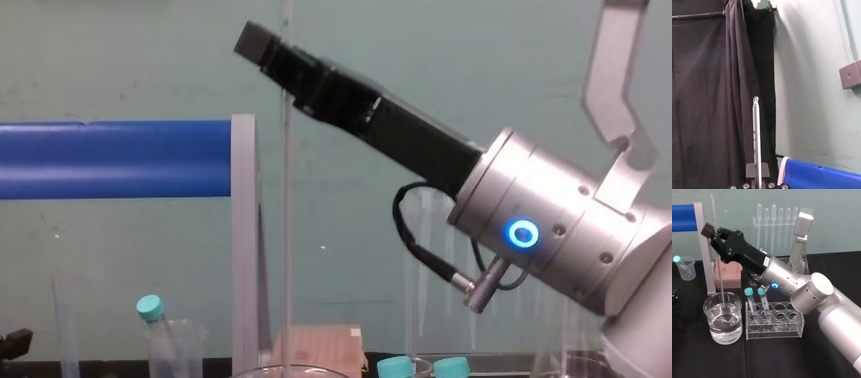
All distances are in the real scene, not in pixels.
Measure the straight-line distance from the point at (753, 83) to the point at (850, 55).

Roughly 0.459 m

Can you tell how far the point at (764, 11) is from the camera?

Roughly 1.343 m

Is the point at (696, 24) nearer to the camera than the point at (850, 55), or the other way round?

The point at (850, 55)

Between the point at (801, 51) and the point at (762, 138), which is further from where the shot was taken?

The point at (801, 51)

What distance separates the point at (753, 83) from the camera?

Roughly 0.986 m

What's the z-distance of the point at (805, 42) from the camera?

Roughly 1.063 m

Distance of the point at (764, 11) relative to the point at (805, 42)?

Roughly 0.468 m

